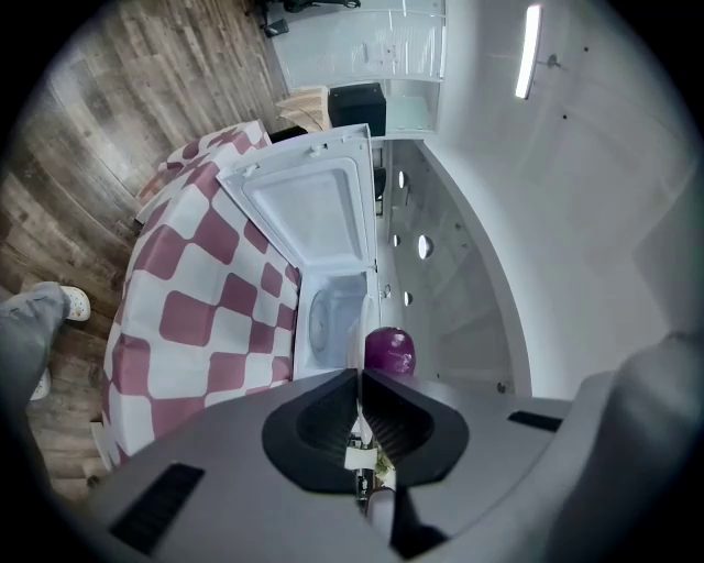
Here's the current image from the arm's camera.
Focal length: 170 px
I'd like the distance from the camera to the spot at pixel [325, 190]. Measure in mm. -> about 244mm
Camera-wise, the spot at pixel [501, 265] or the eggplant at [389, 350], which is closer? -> the eggplant at [389, 350]
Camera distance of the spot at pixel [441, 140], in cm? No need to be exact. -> about 223cm
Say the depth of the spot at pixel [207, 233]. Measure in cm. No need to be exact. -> about 20cm
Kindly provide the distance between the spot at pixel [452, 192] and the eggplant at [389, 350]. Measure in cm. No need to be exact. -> about 242cm
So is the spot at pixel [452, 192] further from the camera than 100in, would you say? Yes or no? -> no
